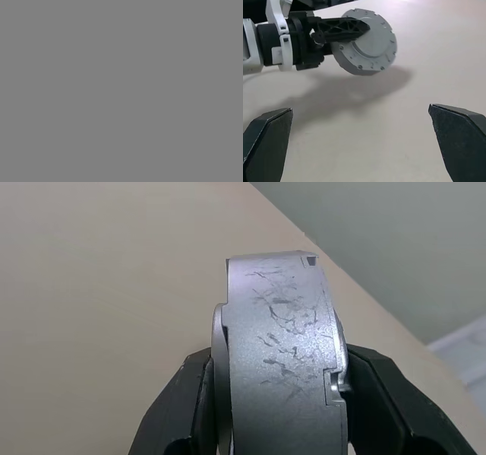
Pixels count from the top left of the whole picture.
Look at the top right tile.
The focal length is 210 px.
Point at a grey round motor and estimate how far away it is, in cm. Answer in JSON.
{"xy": [367, 41], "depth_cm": 26.0}
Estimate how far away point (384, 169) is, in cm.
20.2
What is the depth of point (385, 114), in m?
0.261
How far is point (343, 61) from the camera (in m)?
0.254
